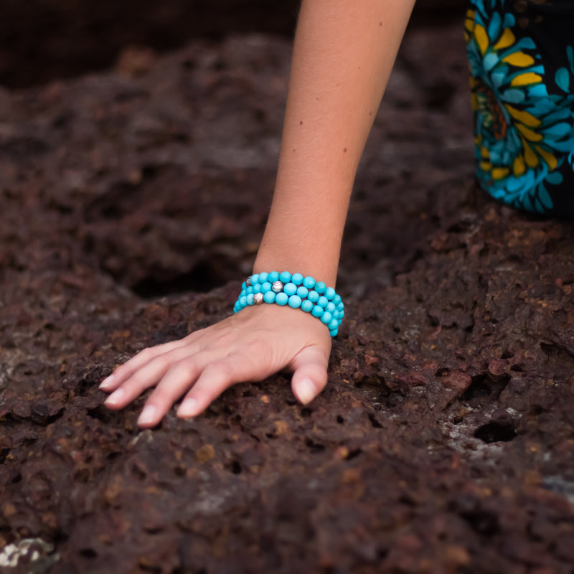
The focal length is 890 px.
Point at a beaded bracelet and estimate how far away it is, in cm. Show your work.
Position in the image: (293, 295)
Endpoints: (243, 284), (344, 308)
Size in pixels = √((344 - 243)² + (308 - 284)²) = 104 px
Physical size ≈ 6.6 cm
Depth = focal length × physical size / size in pixels = 890 × 6.6 / 104 = 56.5 cm
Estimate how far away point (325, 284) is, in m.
0.58
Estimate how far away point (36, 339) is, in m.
0.66
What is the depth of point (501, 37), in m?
0.62
